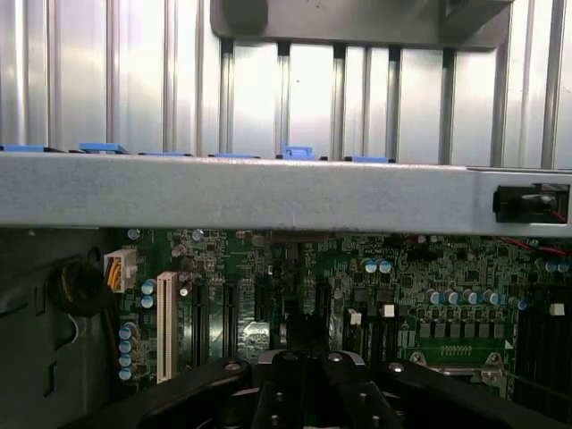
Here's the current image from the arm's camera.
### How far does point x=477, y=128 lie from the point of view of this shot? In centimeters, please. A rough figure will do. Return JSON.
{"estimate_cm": 26}

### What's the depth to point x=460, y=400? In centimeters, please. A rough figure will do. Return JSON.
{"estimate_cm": 8}

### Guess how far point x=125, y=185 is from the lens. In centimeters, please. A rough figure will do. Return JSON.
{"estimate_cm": 8}

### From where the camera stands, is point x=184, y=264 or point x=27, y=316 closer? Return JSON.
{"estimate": "point x=27, y=316"}

